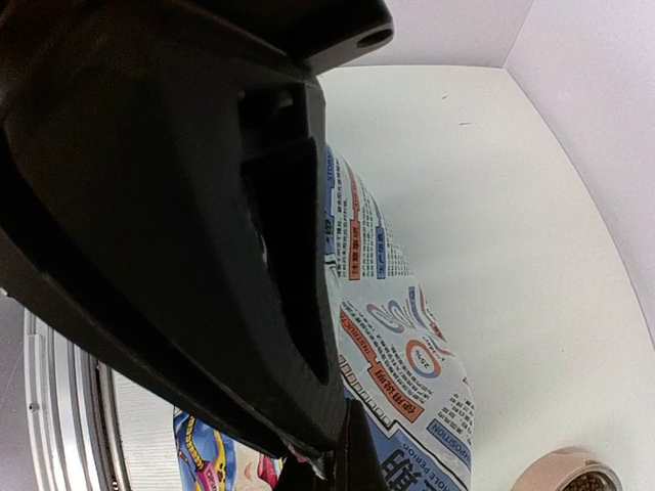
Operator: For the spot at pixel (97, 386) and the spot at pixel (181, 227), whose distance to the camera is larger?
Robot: The spot at pixel (97, 386).
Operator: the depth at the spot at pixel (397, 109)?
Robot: 50.0 centimetres.
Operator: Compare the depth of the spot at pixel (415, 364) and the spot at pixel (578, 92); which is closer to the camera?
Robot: The spot at pixel (415, 364).
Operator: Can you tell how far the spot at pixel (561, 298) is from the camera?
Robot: 38.0 centimetres.
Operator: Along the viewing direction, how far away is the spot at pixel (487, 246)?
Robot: 40.6 centimetres.
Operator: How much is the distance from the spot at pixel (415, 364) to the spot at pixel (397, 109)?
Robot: 44.5 centimetres.
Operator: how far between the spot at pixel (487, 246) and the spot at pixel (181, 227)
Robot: 43.3 centimetres.
